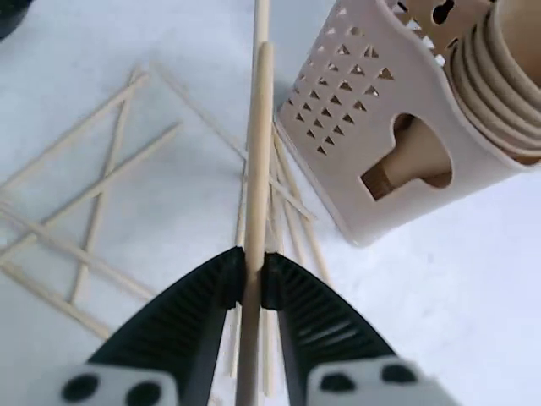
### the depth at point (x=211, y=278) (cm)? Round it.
about 11 centimeters

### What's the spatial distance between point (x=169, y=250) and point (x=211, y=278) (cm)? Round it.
about 17 centimeters

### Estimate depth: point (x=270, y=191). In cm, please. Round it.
about 31 centimeters

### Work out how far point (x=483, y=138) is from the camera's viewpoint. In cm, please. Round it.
about 18 centimeters

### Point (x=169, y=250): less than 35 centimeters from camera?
yes

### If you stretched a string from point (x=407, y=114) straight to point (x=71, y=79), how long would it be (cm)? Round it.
about 25 centimeters

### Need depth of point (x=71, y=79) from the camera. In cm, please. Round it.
about 29 centimeters

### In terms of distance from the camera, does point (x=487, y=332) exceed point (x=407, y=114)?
yes

